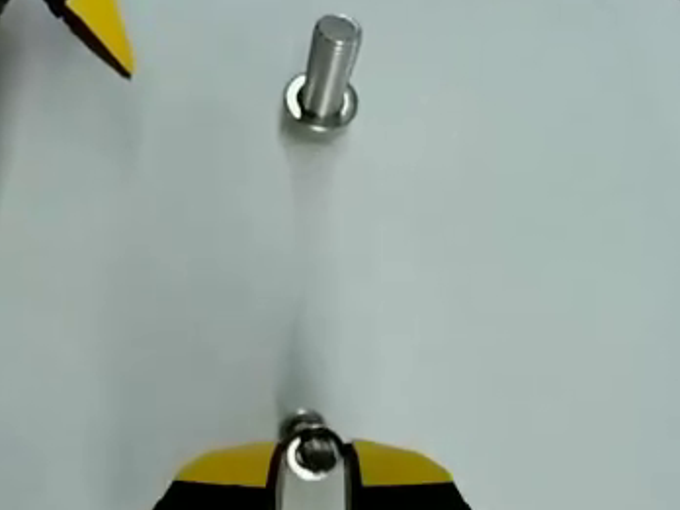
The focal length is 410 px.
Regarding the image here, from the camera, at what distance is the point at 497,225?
0.21 m

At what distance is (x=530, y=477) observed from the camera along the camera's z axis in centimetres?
17.7

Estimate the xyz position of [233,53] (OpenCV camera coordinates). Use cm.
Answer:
(-5.7, -11.3, 20.6)

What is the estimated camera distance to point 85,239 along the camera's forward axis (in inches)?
6.54

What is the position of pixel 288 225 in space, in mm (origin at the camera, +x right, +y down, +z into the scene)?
(-23, -13, 186)

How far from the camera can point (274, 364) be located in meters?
0.17

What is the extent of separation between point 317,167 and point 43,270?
5.59 inches

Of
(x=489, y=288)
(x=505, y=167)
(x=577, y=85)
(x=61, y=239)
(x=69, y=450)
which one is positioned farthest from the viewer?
(x=577, y=85)

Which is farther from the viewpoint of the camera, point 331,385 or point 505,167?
point 505,167

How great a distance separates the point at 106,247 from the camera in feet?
0.55

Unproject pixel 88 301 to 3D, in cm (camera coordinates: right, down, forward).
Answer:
(-11.1, 2.1, 16.0)

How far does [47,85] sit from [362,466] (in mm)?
247

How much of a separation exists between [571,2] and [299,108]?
31.7 cm

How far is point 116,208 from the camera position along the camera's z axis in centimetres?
17.3

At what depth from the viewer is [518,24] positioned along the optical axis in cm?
26.2

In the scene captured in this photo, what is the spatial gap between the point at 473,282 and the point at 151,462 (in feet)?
0.56

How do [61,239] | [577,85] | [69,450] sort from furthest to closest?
[577,85] → [61,239] → [69,450]

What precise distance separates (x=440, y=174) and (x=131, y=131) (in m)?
0.16

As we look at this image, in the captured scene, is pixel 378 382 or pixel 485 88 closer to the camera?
pixel 378 382

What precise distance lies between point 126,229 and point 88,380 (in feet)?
0.23

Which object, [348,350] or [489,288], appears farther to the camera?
[489,288]

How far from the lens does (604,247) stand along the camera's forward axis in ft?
0.73

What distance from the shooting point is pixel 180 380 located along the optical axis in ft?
0.53
